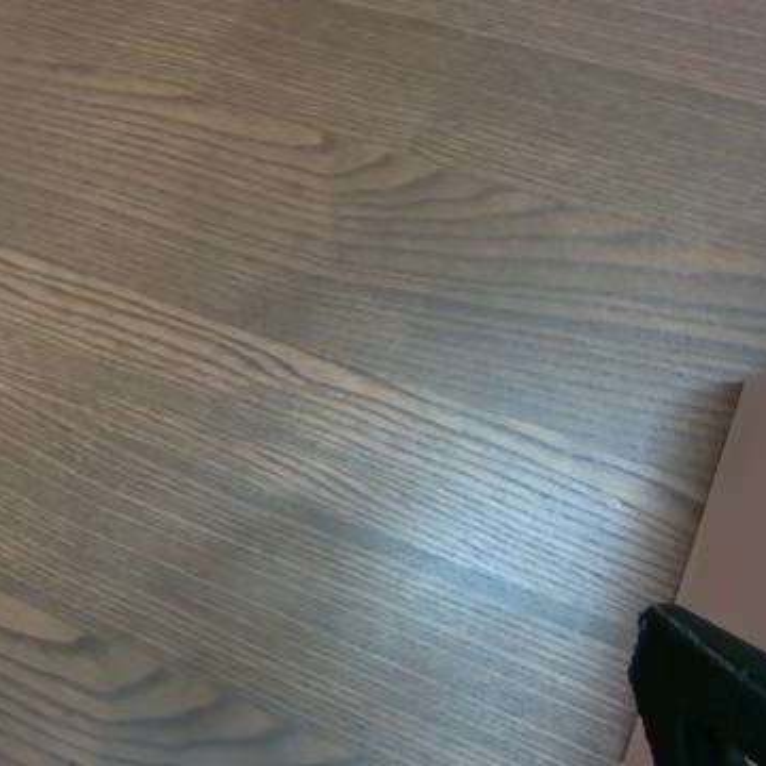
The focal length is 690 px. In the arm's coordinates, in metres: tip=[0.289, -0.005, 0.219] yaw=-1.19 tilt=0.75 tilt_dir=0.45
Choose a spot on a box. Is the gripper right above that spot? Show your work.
Box: pixel (764, 573)
Going straight down, the gripper lands at: (328, 605)
Error right in the picture ≈ 0.156 m
Error up in the picture ≈ 0.013 m
Picture right, in the arm's axes = (cos(yaw), sin(yaw)) = (cos(-1.19), sin(-1.19)) = (0.372, -0.928)
Picture up, in the arm's axes = (-sin(yaw), cos(yaw)) = (0.928, 0.372)
Move = error right * picture right + error up * picture up = 0.156 * (0.372, -0.928) + 0.013 * (0.928, 0.372) = (0.070, -0.140) m
New position = tip + move = (0.289, -0.005) + (0.070, -0.140) = (0.359, -0.145) m
Length of the move = sqrt(0.070^2 + (-0.140)^2) = 0.157 m
Lined up (within 0.02 m)? 0.157 >= 0.02, so no
